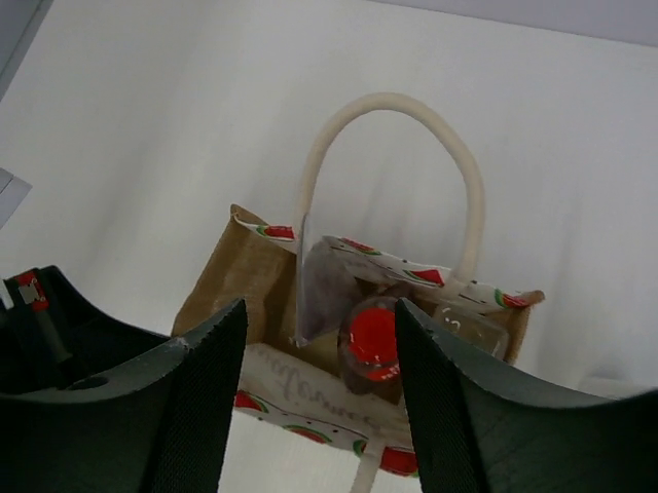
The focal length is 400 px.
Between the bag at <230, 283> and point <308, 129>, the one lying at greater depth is point <308, 129>.
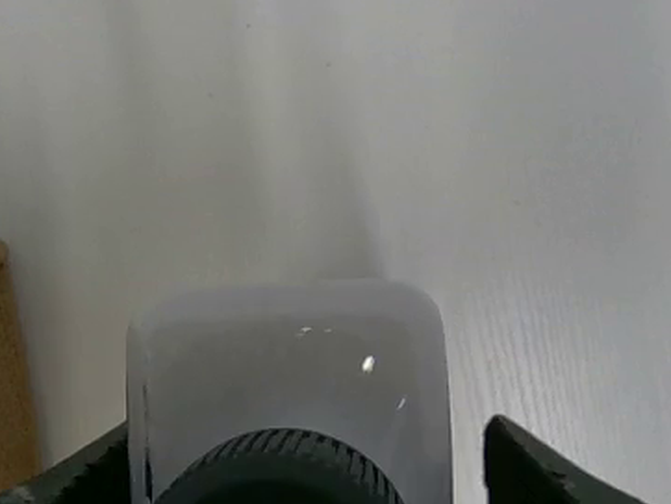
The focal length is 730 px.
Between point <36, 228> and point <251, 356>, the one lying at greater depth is point <36, 228>.
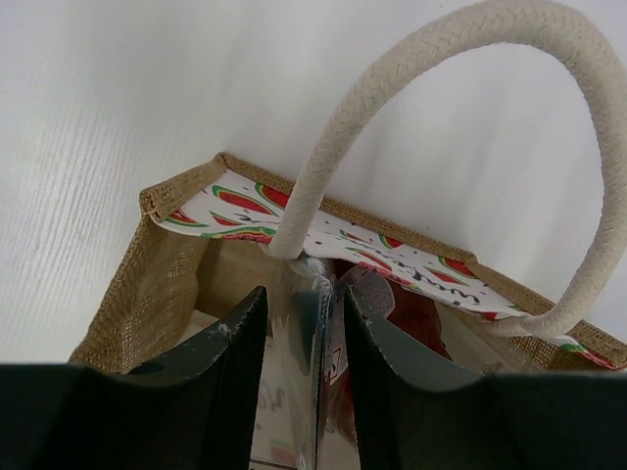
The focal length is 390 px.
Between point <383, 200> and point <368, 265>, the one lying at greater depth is point <383, 200>.
